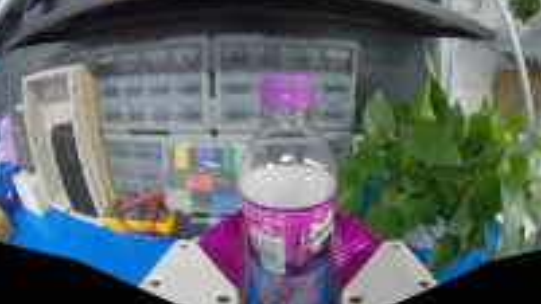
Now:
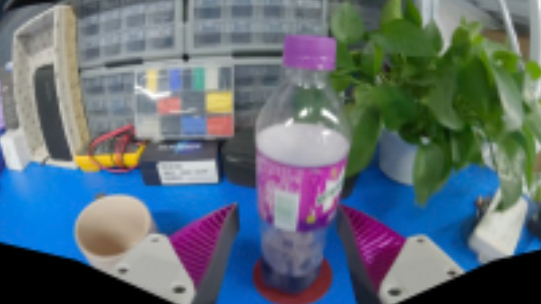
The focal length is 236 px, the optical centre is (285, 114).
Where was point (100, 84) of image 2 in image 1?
[125, 149]
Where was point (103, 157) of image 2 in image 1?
[133, 222]
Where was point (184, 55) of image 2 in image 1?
[213, 130]
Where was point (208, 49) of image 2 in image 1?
[237, 126]
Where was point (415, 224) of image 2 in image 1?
hidden
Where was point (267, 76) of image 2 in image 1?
hidden
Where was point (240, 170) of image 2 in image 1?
hidden
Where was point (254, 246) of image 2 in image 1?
out of view
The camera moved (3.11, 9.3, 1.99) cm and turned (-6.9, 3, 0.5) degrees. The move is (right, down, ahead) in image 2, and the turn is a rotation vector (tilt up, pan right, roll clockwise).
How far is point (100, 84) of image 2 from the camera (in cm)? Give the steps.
Same point in image 1: (125, 149)
Lens distortion: too large to triangulate
Depth by eye ~ 38.6 cm
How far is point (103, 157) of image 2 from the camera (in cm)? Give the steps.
Same point in image 1: (133, 222)
Lens distortion: too large to triangulate
Depth by eye ~ 34.3 cm
